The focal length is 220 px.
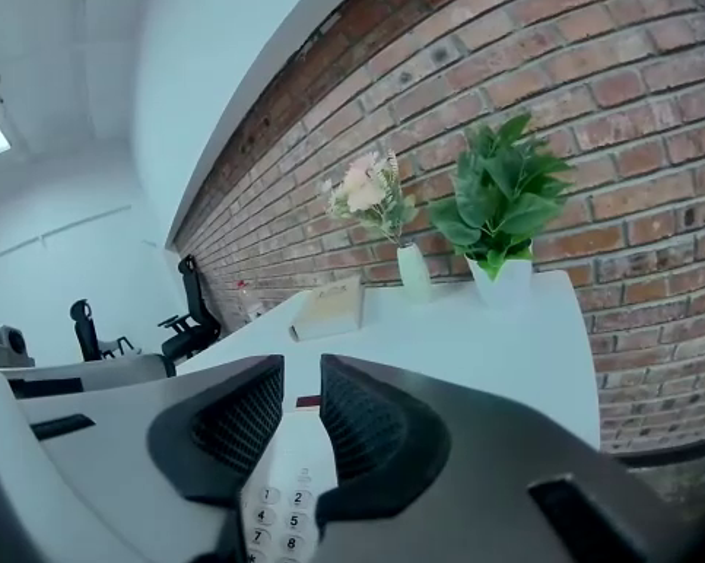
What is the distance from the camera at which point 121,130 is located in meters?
1.343

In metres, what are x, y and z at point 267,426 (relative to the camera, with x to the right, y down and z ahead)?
(-0.038, 0.073, 0.094)

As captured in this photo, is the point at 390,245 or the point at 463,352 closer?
the point at 463,352

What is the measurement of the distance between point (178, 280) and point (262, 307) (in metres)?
2.181

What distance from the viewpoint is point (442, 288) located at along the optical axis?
1.602 feet

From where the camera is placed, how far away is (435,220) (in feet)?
1.057

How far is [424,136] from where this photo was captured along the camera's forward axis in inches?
15.31

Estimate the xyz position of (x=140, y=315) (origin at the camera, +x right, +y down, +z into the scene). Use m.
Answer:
(-2.436, 0.519, 1.856)

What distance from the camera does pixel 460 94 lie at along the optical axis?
1.024 feet

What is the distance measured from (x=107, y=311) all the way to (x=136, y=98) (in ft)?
7.614

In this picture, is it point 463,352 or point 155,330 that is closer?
point 463,352

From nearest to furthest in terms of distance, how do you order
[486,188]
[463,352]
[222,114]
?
1. [486,188]
2. [463,352]
3. [222,114]

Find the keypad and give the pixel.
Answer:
(269, 518)

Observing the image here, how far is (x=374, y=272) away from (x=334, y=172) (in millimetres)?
295

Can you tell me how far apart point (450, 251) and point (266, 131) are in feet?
2.209

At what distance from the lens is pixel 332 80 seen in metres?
0.404

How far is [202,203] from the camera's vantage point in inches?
44.70

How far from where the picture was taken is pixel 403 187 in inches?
18.36
